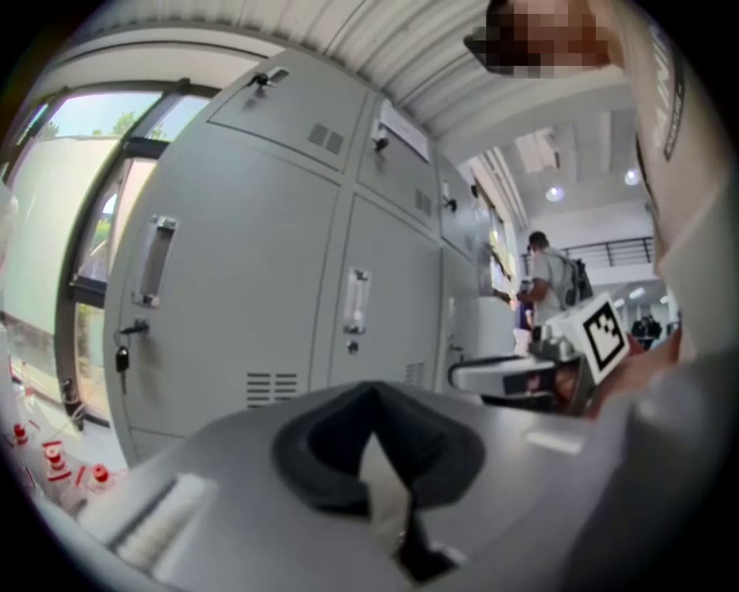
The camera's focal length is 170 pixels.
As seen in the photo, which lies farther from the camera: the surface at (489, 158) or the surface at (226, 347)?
the surface at (489, 158)

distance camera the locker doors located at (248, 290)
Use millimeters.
192 mm

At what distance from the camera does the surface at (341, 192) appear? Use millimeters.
282 mm

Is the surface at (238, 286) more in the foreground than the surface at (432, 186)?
yes

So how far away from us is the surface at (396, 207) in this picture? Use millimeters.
368 mm

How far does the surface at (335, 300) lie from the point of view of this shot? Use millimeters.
266 mm

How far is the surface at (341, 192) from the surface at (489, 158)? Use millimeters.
5060 mm

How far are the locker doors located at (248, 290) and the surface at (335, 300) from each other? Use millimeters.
123 mm

